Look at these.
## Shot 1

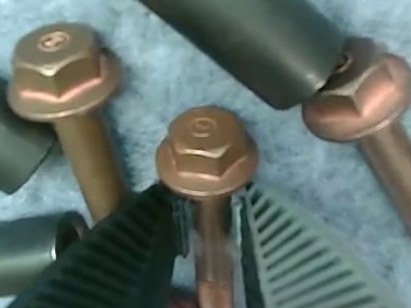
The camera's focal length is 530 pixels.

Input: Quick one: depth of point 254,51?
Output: 0.089 metres
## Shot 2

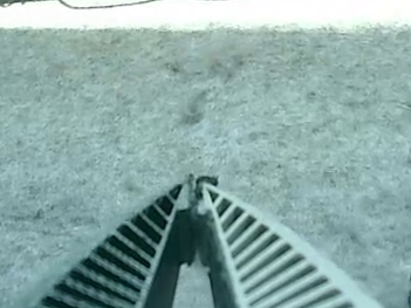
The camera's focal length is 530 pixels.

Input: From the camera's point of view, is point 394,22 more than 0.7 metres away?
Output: no
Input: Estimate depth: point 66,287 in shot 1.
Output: 0.093 metres
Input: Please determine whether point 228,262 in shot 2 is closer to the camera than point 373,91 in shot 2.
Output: yes
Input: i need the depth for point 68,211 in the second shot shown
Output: 0.265 metres
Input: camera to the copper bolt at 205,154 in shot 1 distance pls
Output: 0.100 metres
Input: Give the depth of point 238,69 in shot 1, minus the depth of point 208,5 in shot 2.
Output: -0.271 metres
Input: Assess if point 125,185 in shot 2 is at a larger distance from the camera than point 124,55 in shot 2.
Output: no
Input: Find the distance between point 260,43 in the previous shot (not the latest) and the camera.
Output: 0.088 metres
